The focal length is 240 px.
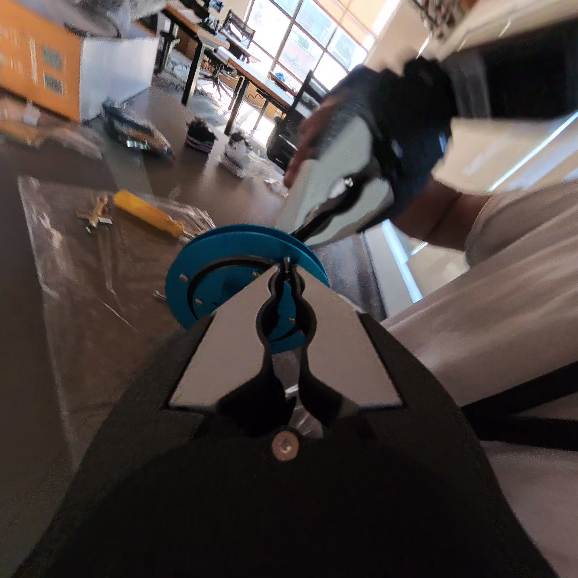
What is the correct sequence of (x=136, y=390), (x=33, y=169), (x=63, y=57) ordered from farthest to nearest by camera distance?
1. (x=63, y=57)
2. (x=33, y=169)
3. (x=136, y=390)

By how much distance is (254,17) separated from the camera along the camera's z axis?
4.555 m

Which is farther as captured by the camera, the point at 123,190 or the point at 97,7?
the point at 97,7

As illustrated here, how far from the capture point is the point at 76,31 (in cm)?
33.7

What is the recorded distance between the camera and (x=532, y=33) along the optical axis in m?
0.103

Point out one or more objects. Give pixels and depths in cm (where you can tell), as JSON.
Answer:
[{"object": "blue two-disc assembly", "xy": [219, 275], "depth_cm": 15.8}, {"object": "clear plastic sheet", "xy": [94, 297]}, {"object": "small silver screw", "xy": [286, 259]}, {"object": "yellow-handled screwdriver", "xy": [147, 212], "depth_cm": 25.3}]

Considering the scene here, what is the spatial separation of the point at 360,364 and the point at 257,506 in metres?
0.044

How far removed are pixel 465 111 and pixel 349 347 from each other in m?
0.179

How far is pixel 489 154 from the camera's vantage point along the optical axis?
2.309 m

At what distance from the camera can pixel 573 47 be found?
0.307 feet

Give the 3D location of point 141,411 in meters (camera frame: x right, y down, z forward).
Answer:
(-0.037, 0.031, 0.061)

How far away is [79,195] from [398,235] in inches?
122.36

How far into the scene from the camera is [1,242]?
17.2 centimetres

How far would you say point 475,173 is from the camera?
7.662 feet

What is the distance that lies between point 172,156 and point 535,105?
40.5 centimetres

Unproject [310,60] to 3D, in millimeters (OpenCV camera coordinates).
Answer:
(425, -4589, 4861)

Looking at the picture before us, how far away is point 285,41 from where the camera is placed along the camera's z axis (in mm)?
4726

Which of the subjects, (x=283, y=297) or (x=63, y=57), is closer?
(x=283, y=297)
